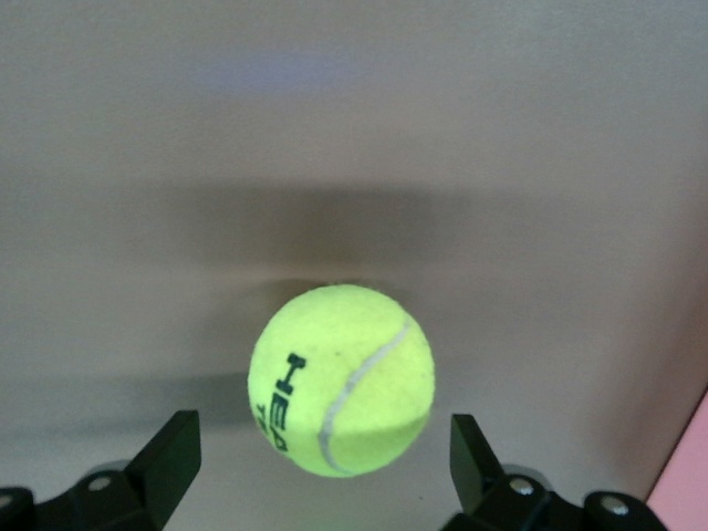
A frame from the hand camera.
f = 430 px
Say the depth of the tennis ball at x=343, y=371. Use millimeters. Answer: ~126 millimeters
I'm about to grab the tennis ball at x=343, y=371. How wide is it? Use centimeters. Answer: ~6.0 centimeters
